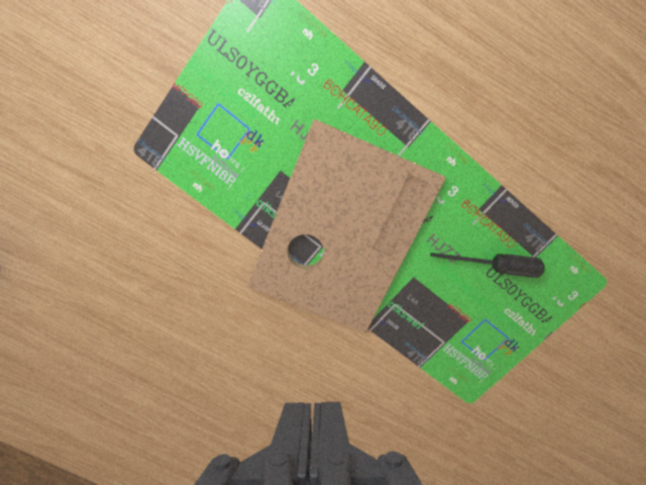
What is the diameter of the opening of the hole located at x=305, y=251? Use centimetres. 3.8 cm.
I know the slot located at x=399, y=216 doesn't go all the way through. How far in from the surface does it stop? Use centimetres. 0.5 cm.
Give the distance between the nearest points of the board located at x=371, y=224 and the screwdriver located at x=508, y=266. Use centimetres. 2.2 cm.
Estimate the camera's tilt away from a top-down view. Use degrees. 18°.
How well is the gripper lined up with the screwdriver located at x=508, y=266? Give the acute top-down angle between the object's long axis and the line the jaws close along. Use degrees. 9°.
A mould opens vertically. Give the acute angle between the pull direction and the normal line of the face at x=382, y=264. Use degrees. 0°.
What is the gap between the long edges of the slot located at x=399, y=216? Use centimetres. 2.1 cm.
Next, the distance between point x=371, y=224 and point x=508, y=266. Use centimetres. 14.3 cm.
